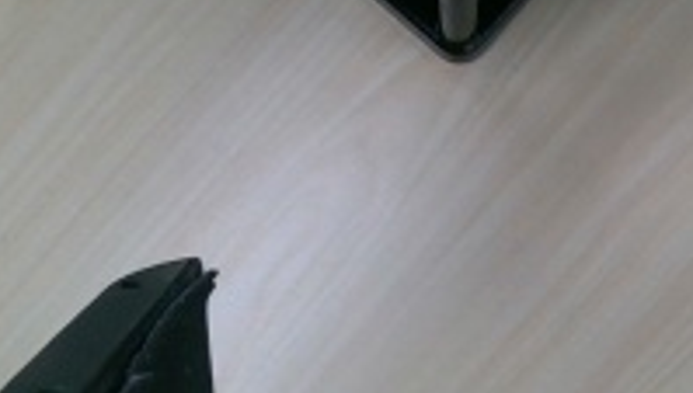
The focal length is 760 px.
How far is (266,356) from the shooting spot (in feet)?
1.116

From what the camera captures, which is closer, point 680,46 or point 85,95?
point 680,46

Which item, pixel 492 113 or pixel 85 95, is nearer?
pixel 492 113

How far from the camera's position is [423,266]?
335 millimetres

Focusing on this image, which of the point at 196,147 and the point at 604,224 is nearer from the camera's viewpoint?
the point at 604,224

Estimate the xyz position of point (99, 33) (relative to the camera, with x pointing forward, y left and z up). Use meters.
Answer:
(0.365, 0.114, 0.075)

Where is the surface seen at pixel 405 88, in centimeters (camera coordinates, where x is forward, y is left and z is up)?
(34.4, -2.7, 4.8)

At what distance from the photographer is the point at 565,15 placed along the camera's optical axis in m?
0.338

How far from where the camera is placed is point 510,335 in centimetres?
32.7

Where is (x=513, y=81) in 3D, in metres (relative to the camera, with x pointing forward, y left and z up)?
(0.338, -0.075, 0.051)

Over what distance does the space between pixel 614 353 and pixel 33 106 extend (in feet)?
0.947

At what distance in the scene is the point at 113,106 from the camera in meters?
0.361

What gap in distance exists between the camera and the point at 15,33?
371mm

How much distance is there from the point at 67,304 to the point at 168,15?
0.463ft

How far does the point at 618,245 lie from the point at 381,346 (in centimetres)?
11.4

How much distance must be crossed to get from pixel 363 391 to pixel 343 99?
132mm

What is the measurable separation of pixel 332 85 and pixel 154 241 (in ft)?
0.355

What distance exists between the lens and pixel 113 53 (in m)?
0.363

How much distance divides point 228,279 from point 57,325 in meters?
0.083

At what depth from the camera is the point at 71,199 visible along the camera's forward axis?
0.359 meters

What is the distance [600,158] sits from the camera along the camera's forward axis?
33.0 centimetres
